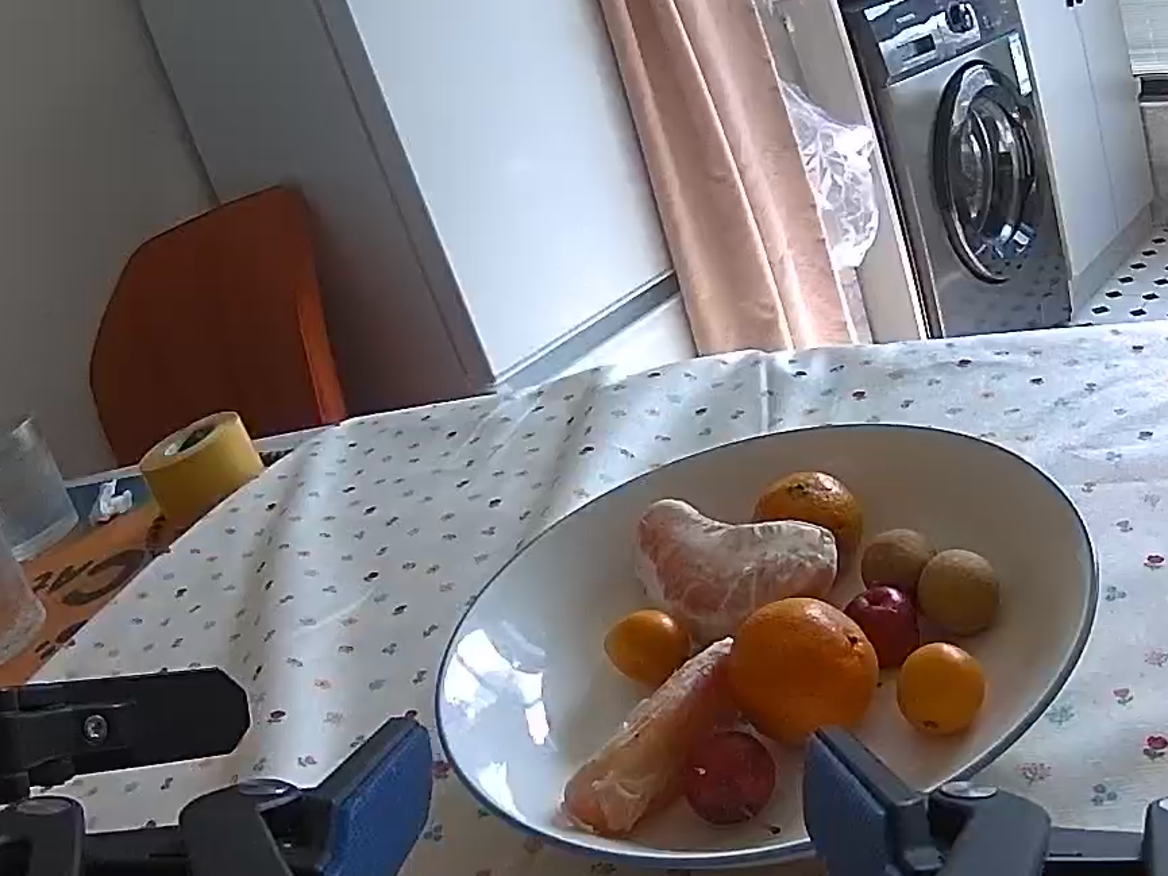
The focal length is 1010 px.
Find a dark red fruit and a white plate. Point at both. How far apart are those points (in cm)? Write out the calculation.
Dark red fruit: at (729, 778), depth ≈ 26.0 cm
White plate: at (1057, 528), depth ≈ 28.5 cm
Difference in the image plane ≈ 12.3 cm
Depth difference = 28.5 - 26.0 = 2.5 cm
Straight-line distance = √(difference in the image plane² + depth difference²) = √(12.3² + 2.5²) = 12.6 cm
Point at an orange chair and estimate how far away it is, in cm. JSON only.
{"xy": [214, 325], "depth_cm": 125.0}
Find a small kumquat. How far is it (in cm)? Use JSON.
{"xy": [646, 645], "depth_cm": 33.1}
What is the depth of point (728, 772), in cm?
26.0
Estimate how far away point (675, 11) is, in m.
1.180
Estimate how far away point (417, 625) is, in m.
0.429
